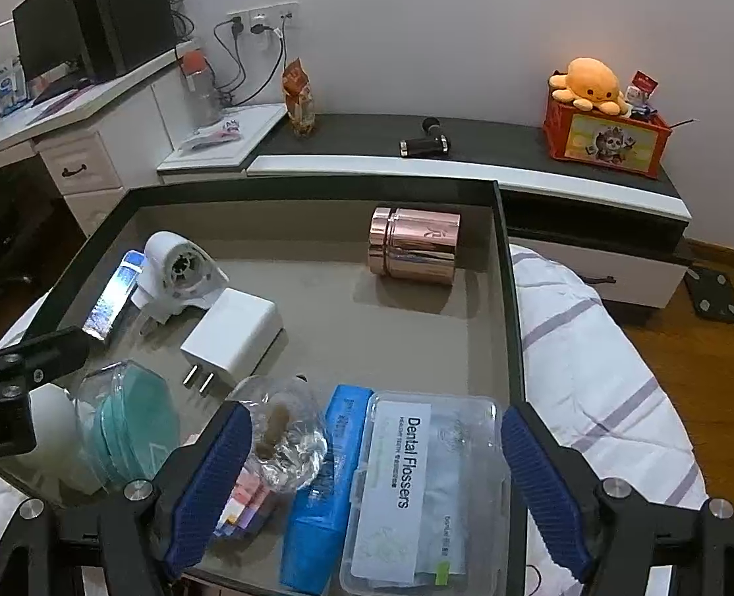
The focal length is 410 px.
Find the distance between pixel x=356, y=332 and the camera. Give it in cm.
23.6 centimeters from the camera.
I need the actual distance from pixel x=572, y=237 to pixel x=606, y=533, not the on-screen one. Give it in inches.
They're about 38.4 inches apart.
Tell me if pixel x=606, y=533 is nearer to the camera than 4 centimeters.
no
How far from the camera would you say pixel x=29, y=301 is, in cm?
Somewhere near 138.1 centimeters.
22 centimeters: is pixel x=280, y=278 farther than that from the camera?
yes
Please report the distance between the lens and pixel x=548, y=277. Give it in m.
The depth is 0.255 meters.
